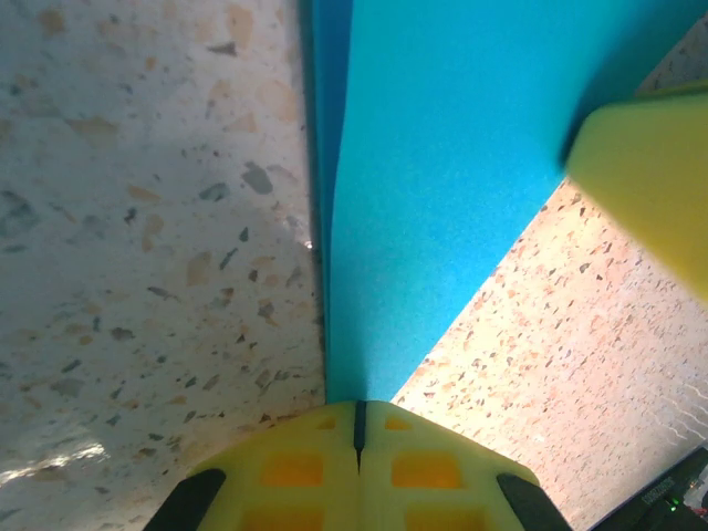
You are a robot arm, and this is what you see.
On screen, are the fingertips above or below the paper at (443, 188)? below
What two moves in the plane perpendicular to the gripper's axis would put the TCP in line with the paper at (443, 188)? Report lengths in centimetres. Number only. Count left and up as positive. [-1.4, 5.0]
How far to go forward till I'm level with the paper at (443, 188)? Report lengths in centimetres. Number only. 0.7
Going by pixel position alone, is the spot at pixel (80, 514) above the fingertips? no
